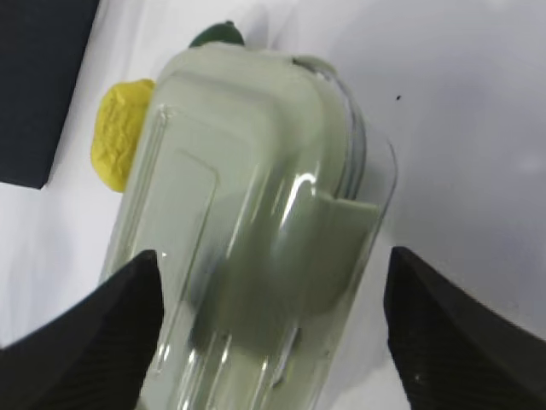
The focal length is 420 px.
Work out how far the gripper fingertips are from the yellow lemon near <124, 106>. about 15.7 cm
